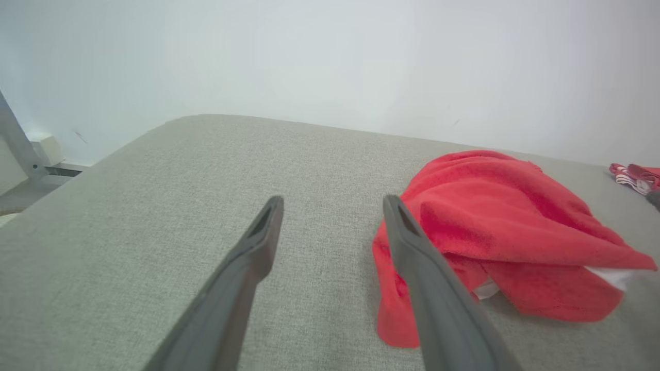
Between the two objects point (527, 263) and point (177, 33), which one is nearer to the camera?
point (527, 263)

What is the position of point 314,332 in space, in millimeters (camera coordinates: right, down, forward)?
(-11, 96, 173)

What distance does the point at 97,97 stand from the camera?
638 mm

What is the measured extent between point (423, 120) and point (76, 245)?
0.664 metres

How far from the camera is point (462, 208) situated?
180 mm

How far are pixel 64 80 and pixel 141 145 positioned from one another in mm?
555

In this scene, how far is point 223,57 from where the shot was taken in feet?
1.880

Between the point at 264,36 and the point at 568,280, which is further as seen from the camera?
the point at 264,36

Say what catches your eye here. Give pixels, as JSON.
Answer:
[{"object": "red-and-white garment", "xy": [631, 174]}]

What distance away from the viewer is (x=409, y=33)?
524 millimetres

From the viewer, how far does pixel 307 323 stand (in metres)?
0.176

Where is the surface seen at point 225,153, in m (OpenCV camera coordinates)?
(-0.144, -0.058, 0.338)

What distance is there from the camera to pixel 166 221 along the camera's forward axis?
0.761ft

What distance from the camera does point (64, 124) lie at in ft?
2.254

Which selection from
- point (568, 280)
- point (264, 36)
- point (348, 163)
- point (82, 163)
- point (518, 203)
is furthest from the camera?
point (82, 163)

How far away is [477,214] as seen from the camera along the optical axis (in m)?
0.176

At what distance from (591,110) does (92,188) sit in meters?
0.989

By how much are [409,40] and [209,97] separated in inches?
19.71
